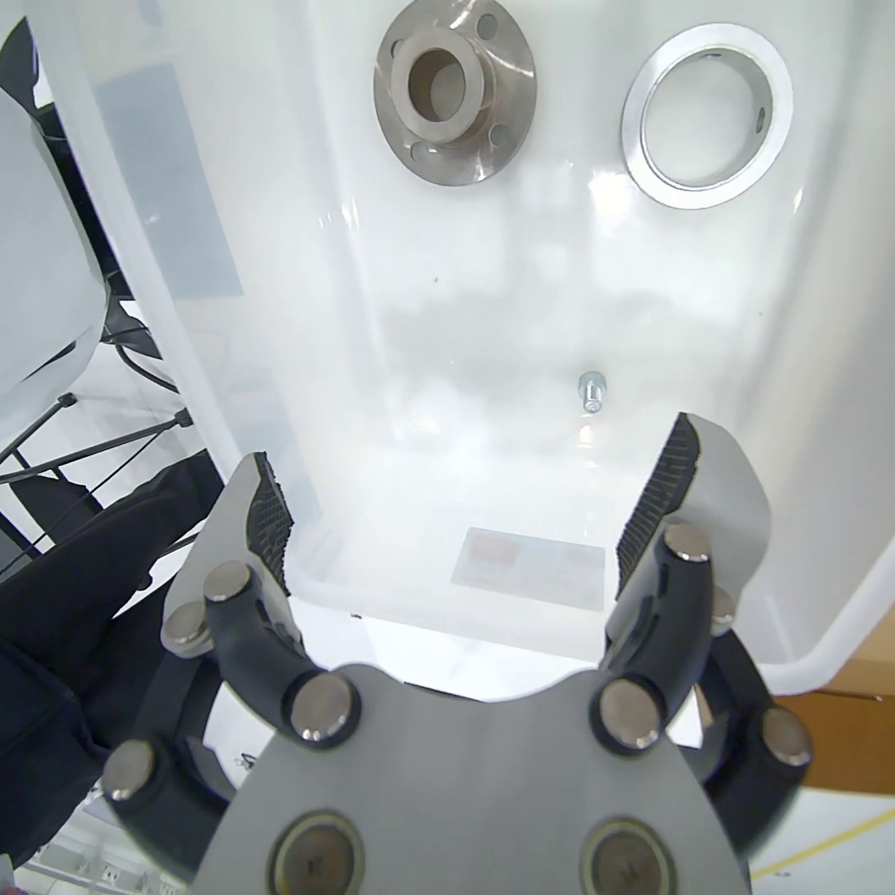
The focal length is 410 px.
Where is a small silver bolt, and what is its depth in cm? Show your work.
Pixel: (590, 392)
Edge pixels: (592, 371), (592, 414)
Size in pixels = 414 − 371 = 43 px
Actual size ≈ 2.0 cm
Depth = focal length × actual size / size in pixels = 410 × 2.0 / 43 = 19.1 cm
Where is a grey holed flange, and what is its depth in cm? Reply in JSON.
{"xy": [454, 94], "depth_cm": 12.6}
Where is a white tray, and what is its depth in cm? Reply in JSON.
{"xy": [882, 270], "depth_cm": 13.4}
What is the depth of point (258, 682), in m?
0.064
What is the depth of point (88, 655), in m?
0.625
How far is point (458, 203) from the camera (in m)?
0.158
